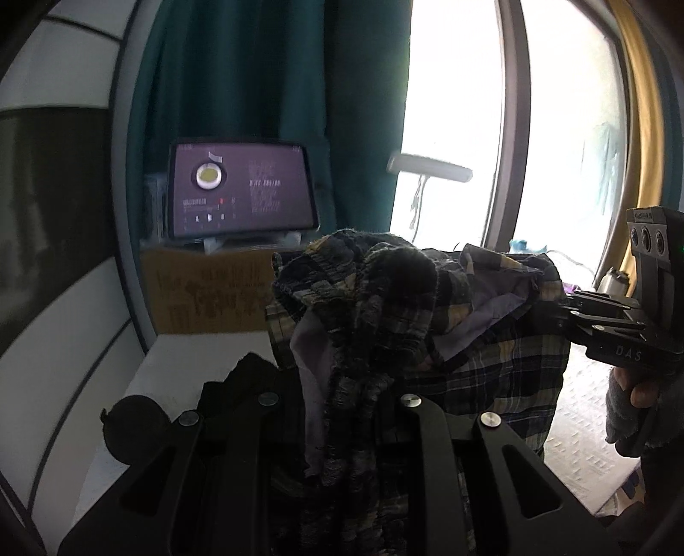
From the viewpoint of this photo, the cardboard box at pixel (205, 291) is 13 inches away.
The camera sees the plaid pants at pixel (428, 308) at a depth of 3 inches.
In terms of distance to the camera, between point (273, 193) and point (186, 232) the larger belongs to point (273, 193).
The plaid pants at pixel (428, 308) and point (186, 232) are 13 inches apart.
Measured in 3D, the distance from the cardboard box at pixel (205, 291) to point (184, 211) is 5 inches.
